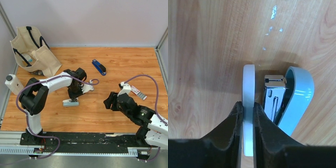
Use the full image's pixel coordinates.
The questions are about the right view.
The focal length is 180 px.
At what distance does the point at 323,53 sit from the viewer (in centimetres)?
14.1

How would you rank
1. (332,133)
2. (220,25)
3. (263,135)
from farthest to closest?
(332,133) → (220,25) → (263,135)

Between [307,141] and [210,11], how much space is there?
0.191 meters

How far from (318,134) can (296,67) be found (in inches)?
4.68

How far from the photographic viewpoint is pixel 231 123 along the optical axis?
9.7 cm

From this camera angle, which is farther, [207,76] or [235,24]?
[207,76]

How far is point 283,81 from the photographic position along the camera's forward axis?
0.134m

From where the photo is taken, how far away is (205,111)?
17.5 centimetres

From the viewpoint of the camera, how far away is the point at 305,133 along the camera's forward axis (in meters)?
0.214

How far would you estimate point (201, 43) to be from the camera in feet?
0.418

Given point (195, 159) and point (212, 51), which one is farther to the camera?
point (212, 51)

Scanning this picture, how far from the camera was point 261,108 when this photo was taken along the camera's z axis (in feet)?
0.418

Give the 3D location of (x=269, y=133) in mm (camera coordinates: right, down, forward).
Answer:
(8, 23, 85)

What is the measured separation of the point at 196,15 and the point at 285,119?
98mm

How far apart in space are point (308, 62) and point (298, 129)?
93 millimetres

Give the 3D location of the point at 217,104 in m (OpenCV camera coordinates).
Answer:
(-0.033, 0.019, 0.170)

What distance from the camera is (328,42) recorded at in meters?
0.135

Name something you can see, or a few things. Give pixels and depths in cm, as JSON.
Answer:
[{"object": "light grey-blue cover", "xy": [298, 96], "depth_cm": 12.5}, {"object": "silvery metal magazine", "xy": [274, 96], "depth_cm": 13.3}]
